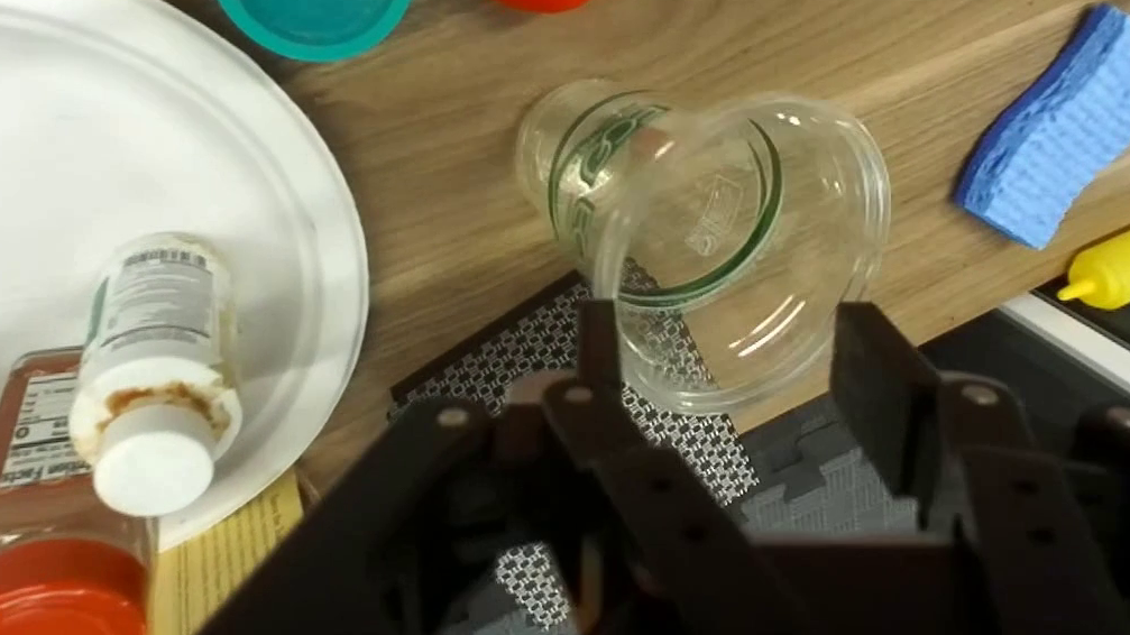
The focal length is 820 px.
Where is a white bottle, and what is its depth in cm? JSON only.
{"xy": [155, 421], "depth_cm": 20.2}
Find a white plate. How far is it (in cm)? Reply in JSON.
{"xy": [75, 126], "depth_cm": 24.9}
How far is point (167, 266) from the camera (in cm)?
25.3
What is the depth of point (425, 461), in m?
0.107
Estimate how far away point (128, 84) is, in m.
0.245
